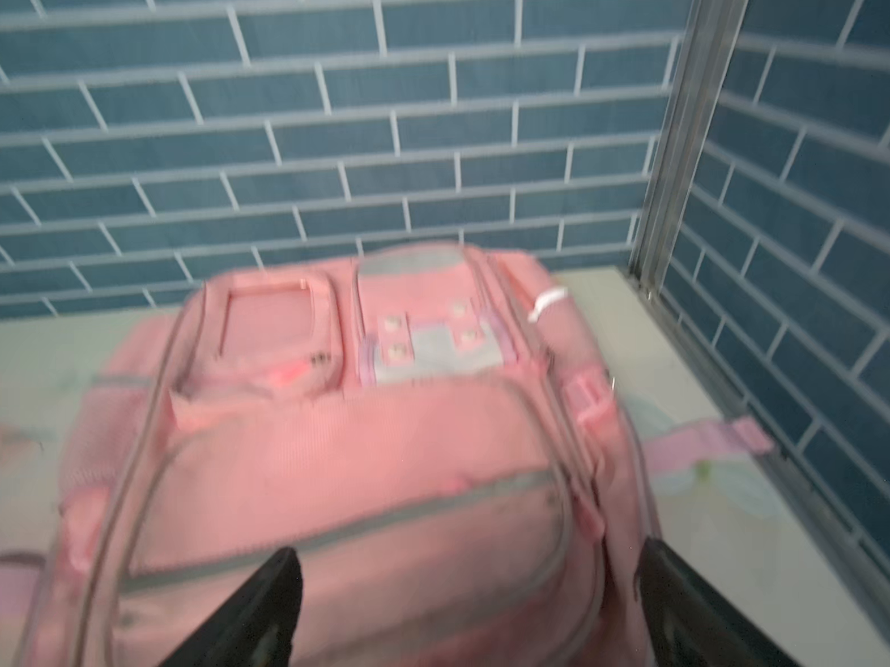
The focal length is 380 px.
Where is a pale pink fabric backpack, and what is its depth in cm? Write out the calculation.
Location: (377, 414)
Edge pixels: (66, 456), (639, 456)
Apparent span = 639 − 66 = 573 px
Physical span ≈ 35.2 cm
Distance from the camera = focal length × physical span / apparent span = 380 × 35.2 / 573 = 23.3 cm
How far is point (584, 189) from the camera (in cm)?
44.0
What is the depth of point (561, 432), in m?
0.244
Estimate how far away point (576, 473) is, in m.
0.225
